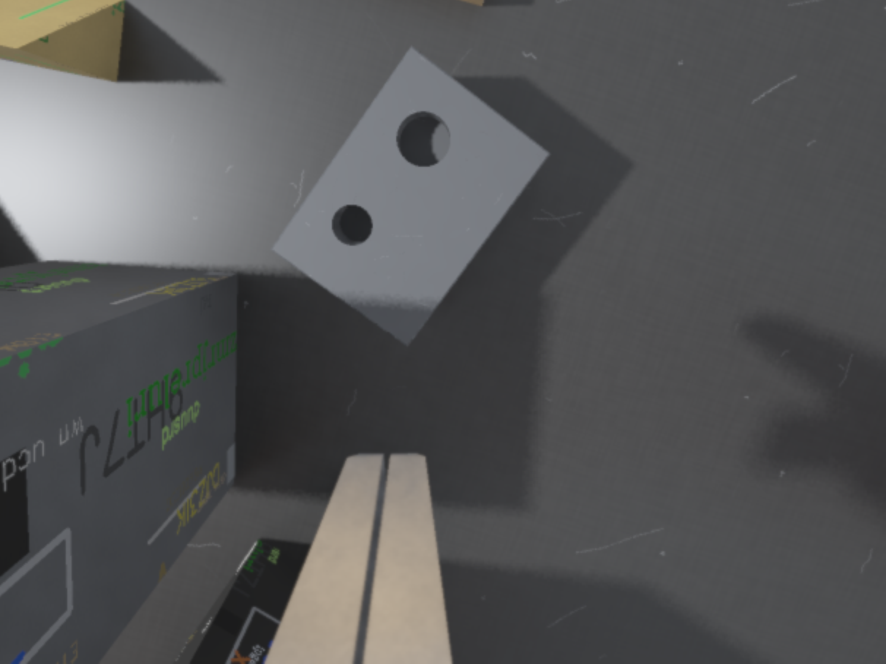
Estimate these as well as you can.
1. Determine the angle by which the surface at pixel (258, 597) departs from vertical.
0 deg.
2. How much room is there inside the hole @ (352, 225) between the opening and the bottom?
1.5 cm.
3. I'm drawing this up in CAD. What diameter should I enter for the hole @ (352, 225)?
1.1 cm.
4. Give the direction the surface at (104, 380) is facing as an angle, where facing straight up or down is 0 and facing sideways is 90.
90 deg.
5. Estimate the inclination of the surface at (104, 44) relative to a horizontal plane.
90 deg.
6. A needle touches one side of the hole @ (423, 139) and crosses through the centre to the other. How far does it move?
1.5 cm.
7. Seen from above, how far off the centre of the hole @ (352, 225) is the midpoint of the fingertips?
3.5 cm.
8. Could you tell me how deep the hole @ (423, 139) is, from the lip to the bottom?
1.2 cm.
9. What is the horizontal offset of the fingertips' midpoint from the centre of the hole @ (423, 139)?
5.3 cm.
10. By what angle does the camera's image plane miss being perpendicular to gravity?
12 deg.
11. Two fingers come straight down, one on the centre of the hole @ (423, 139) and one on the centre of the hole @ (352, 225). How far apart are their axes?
3.1 cm.
